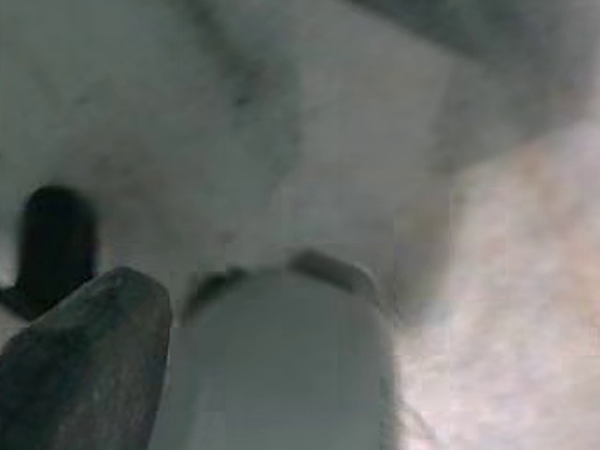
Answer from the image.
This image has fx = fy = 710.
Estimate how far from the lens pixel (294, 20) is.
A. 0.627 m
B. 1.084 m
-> A
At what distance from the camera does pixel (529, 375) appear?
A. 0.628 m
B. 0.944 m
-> A
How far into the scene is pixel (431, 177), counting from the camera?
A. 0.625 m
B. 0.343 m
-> A
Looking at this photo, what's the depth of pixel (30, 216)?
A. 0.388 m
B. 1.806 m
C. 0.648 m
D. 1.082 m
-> C
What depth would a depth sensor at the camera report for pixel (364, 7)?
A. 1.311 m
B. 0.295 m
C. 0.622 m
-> C
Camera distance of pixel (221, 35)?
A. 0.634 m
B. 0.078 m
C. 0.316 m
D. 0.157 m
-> A
